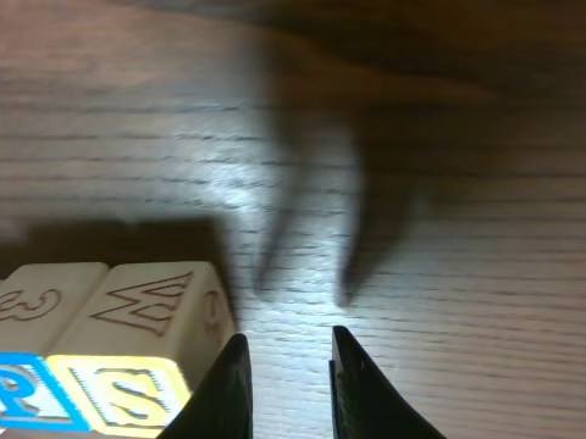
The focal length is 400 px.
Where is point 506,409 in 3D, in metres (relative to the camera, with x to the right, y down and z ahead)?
(0.063, 0.056, 0.119)

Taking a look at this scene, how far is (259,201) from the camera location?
8.9 centimetres

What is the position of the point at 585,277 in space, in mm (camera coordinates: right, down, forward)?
(65, 13, 91)

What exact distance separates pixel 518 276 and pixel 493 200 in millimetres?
22

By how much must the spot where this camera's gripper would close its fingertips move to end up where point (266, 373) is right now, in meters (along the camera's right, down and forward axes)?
(-0.004, 0.014, 0.028)

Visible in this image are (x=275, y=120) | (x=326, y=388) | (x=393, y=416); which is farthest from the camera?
(x=326, y=388)

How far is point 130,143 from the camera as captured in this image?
85mm

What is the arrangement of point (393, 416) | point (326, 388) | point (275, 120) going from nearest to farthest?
point (393, 416) < point (275, 120) < point (326, 388)

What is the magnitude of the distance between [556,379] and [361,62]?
100 mm

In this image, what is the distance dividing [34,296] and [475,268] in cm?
10.8

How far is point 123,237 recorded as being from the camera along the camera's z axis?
100 mm

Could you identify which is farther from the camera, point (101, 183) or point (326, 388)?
point (326, 388)

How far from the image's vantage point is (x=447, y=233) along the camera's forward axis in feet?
0.290

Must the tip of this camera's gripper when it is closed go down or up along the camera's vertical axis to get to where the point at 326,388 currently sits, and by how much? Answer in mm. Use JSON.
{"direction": "down", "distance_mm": 18}

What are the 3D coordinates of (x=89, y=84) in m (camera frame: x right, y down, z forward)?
(-0.042, -0.028, 0.079)

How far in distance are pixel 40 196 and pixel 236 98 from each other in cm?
5.8

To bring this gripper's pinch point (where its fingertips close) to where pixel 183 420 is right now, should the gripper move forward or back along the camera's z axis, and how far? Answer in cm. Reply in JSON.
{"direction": "back", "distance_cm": 3.6}

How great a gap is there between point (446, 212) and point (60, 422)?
10.6 centimetres

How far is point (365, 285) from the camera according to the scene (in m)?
0.099

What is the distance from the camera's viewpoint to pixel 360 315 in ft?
0.345

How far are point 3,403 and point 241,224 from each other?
7.5cm

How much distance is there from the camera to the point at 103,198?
0.309 ft

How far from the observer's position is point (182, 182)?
3.51 inches

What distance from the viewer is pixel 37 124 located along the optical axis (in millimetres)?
85

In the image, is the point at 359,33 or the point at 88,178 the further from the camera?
the point at 88,178

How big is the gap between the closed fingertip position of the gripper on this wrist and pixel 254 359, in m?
0.028

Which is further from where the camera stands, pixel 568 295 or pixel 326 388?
pixel 326 388
